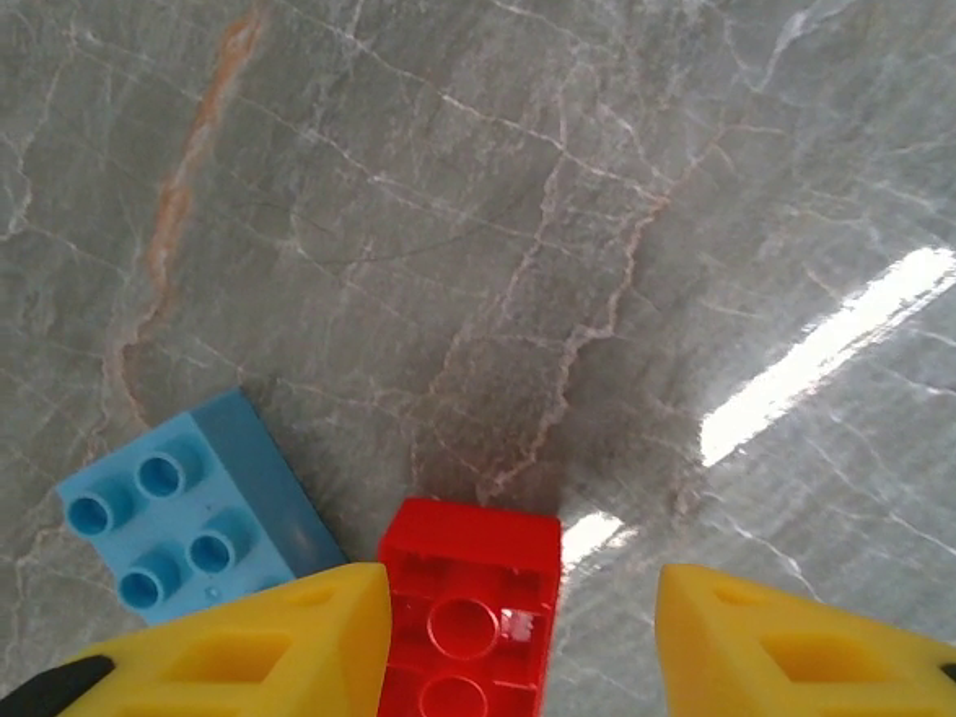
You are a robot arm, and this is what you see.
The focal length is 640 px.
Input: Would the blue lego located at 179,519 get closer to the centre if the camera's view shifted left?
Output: yes
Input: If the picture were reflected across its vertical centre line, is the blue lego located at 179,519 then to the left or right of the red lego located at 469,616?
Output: right
